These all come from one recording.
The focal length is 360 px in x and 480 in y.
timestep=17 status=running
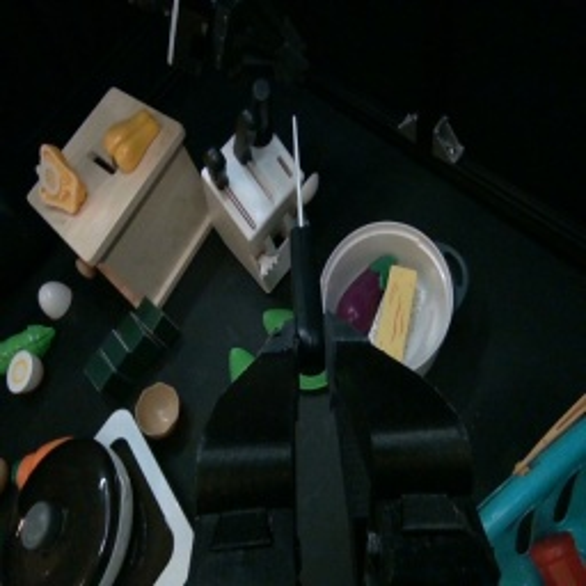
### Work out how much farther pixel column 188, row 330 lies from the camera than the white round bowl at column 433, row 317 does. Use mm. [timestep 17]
94

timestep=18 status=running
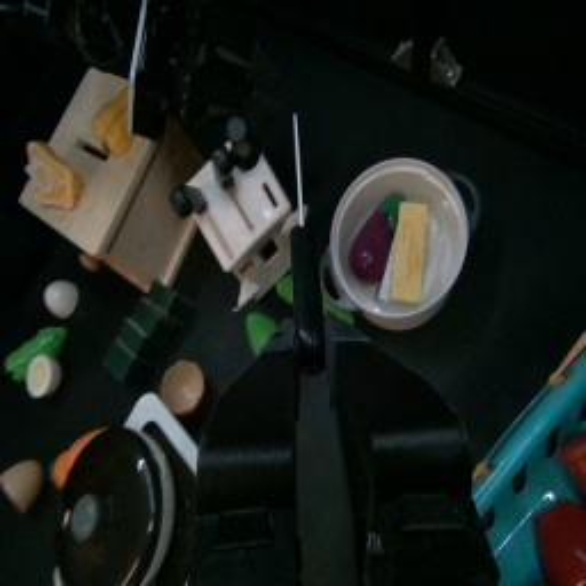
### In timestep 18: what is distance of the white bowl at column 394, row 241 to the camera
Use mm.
347

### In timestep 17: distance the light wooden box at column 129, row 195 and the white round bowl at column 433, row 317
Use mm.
317

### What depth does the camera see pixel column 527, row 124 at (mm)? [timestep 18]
345

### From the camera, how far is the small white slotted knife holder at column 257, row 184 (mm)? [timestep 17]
347

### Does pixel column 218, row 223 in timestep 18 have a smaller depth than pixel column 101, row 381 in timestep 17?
Yes.

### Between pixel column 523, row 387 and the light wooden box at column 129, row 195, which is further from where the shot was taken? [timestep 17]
light wooden box at column 129, row 195

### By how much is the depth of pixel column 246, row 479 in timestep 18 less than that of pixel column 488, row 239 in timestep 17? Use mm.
295

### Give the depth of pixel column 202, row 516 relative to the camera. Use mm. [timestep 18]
72

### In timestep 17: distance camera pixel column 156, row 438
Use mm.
362

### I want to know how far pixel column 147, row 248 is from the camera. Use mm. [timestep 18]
407

